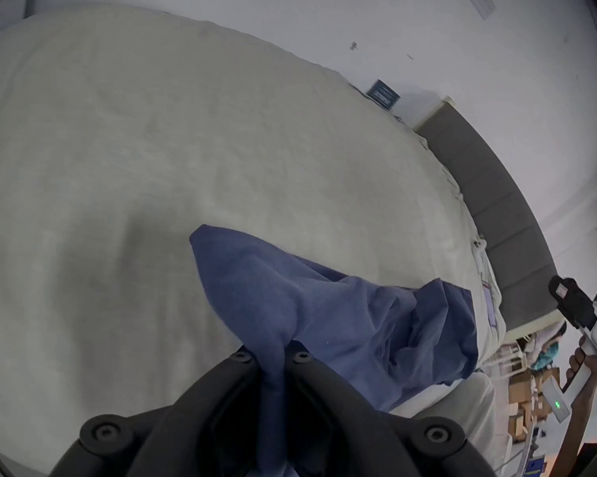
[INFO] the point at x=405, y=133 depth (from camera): 90 centimetres
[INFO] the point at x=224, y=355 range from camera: 15 centimetres
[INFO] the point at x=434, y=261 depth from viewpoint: 44 centimetres
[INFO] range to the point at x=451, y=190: 83 centimetres
